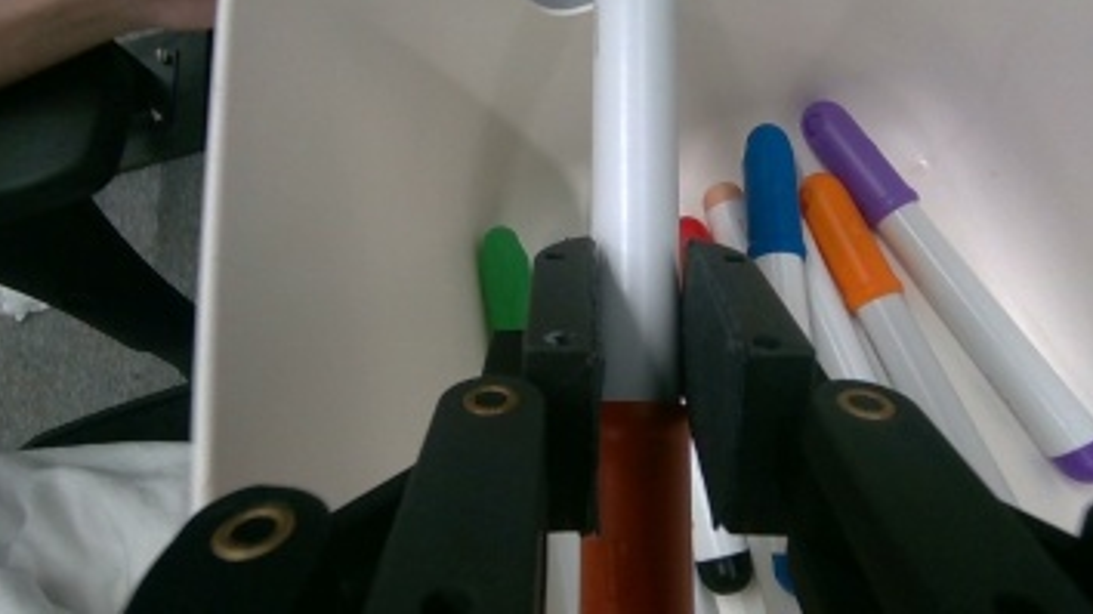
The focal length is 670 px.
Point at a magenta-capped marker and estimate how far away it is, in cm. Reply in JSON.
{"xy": [841, 143], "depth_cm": 21.7}
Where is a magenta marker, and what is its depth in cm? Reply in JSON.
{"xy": [1063, 430], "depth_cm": 18.3}
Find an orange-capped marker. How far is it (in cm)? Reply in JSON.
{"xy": [869, 285], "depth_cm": 20.0}
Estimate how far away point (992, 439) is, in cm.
19.2
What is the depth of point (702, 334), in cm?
8.8
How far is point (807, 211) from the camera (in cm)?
21.6
